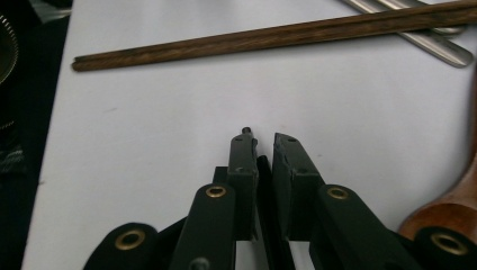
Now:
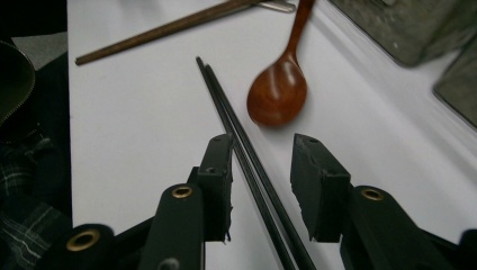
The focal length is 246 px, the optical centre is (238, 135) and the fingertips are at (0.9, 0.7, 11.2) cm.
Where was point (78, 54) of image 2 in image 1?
[80, 53]
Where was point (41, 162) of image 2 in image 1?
[5, 186]
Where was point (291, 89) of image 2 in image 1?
out of view
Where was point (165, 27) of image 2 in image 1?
[237, 41]
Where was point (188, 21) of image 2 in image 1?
[278, 40]
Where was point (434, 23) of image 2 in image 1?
out of view
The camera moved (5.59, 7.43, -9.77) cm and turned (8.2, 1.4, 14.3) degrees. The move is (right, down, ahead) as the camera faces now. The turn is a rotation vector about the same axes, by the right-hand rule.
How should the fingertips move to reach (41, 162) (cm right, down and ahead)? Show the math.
Match in image 1: (5, 186)
Lens distortion: small
Corrected for the turn = (5, 186) rotated by (-8.2, -1.4, -14.3) degrees = (5, 288)
Parallax in y = 288 - 162 = 126 px
Pixels from centre = 288 - 135 = 153 px
Depth = (focal length * move down - pixels from centre * move ahead) / parallax = (246 * 7.43 - 153 * (-9.77)) / 126 = (1827.78 - (-1494.81)) / 126 = 3322.59 / 126 = 26.4 cm
Right of the camera: about -21.5 cm
Down from the camera: about 3.0 cm
From the fingertips = (right, down, depth) - fingertips = (-21.5, 3.0, 26.4) - (0.9, 0.7, 11.2) = (-22.4, 2.3, 15.2) cm
Is that point where the fingertips would close? no
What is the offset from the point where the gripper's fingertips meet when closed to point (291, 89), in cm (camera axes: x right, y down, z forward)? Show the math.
Match in image 1: out of view, so can't triangulate
Depth by eye: about 17.6 cm
Right of the camera = (x - centre x) * depth / focal length = (291 - 238) * 17.6 / 246 = 3.8 cm
Down from the camera = (y - centre y) * depth / focal length = (89 - 135) * 17.6 / 246 = -3.3 cm
From the fingertips = (right, down, depth) - fingertips = (3.8, -3.3, 17.6) - (0.9, 0.7, 11.2) = (2.9, -4.0, 6.4) cm
Is that point where the fingertips would close? no
